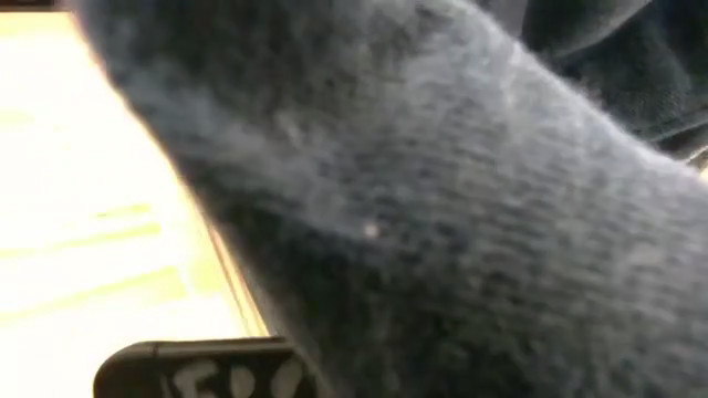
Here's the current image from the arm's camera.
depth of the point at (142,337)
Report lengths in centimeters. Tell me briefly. In camera coordinates, the point at (142,337) has a depth of 26.2 centimeters.
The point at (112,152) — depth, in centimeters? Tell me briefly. The range from the camera to the point at (112,152) is 26.7 centimeters.
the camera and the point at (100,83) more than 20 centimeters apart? Yes
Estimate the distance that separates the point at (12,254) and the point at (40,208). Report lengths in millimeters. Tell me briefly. A string stretched from the point at (12,254) to the point at (40,208) would measure 34 millimeters.
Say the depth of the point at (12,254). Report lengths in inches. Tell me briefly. Looking through the camera, the point at (12,254) is about 9.3 inches away.
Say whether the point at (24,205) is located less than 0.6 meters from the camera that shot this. Yes
